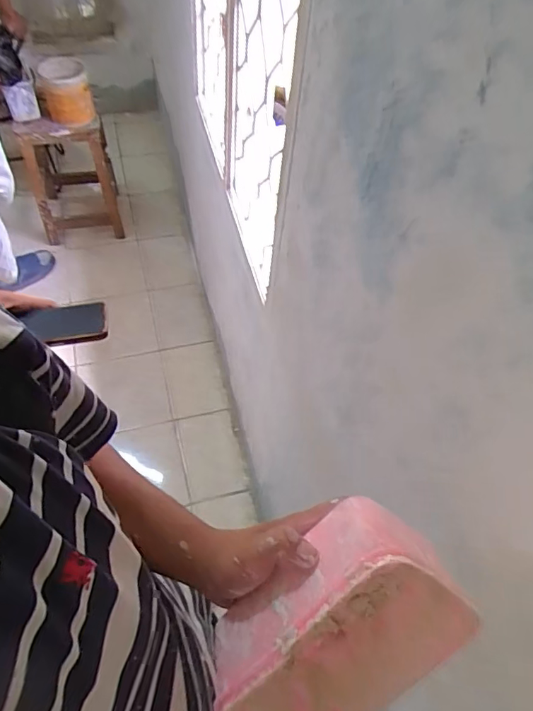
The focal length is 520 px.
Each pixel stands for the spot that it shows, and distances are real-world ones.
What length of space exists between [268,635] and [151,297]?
1775mm

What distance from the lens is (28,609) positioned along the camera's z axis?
23.6 centimetres

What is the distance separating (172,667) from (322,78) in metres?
0.616

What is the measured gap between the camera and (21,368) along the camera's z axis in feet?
0.956

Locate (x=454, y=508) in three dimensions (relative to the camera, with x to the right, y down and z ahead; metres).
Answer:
(0.170, 0.138, 0.468)

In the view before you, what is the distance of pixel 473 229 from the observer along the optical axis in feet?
1.277

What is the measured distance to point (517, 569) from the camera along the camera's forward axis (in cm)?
40.2

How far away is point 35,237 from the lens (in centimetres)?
203.2

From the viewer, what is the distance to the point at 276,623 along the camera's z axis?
0.368 m

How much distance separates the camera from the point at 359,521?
0.364 meters

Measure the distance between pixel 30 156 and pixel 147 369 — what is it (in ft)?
2.868

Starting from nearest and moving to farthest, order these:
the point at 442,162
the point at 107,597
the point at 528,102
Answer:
1. the point at 107,597
2. the point at 528,102
3. the point at 442,162

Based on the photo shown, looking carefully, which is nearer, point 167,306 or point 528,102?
point 528,102

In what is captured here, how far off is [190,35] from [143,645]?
59.70 inches

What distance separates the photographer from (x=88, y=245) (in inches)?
82.12

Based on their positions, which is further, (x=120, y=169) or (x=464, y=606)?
(x=120, y=169)

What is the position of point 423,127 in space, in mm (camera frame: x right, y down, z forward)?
(129, -187, 426)

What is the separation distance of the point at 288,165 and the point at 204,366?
3.793 ft

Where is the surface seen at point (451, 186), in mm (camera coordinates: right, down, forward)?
(145, -133, 408)

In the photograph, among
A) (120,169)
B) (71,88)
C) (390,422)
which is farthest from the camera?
(120,169)

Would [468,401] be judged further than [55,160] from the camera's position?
No

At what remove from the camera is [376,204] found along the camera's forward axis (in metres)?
0.535

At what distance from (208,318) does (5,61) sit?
1.046 m
